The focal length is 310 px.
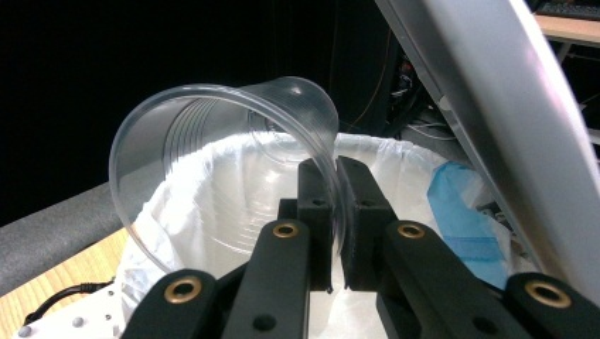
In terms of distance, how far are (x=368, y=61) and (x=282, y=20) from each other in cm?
38.7

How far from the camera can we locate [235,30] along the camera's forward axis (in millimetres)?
1253

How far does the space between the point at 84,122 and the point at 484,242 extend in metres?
1.29

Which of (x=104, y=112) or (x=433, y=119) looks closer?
(x=104, y=112)

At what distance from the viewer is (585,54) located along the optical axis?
119.1cm

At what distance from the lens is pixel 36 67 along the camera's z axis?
36.24 inches

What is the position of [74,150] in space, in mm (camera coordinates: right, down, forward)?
(-827, -69, 1121)

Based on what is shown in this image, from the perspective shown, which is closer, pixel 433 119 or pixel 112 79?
pixel 112 79

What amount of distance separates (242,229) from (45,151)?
4.045ft

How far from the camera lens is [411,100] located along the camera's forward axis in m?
1.80

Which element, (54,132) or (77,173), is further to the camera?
(77,173)

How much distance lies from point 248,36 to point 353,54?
44.8 centimetres

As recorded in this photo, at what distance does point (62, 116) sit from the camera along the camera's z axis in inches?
40.81

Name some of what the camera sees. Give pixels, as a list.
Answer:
- cup (220,141)

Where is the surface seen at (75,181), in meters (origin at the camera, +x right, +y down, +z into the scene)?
(-0.870, 0.048, 1.187)

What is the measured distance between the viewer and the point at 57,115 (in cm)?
102.5

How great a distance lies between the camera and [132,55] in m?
1.06

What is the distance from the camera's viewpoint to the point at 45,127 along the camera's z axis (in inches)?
40.33
